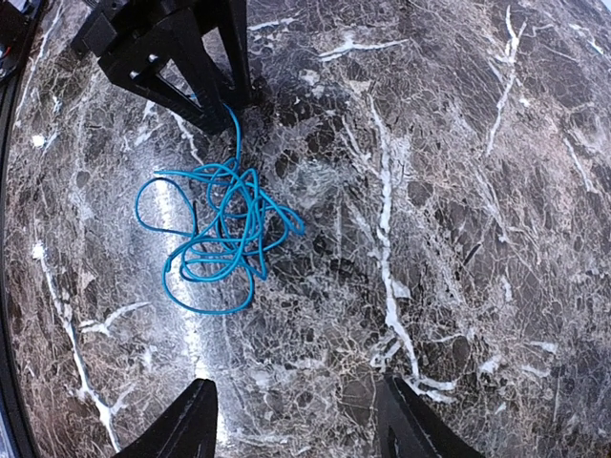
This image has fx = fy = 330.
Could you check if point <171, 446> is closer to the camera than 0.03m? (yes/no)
no
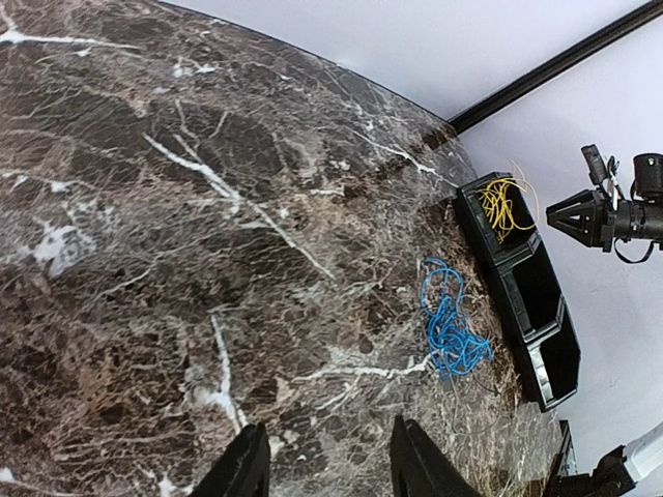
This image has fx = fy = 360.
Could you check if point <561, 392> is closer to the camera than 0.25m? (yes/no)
no
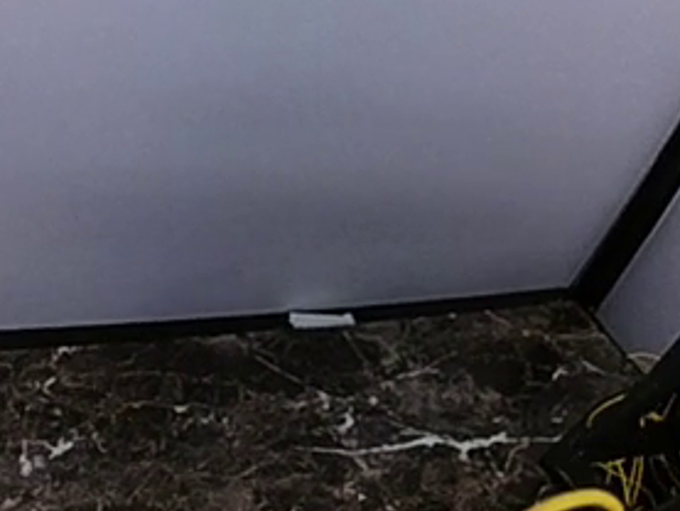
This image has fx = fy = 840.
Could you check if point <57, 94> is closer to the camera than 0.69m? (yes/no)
yes
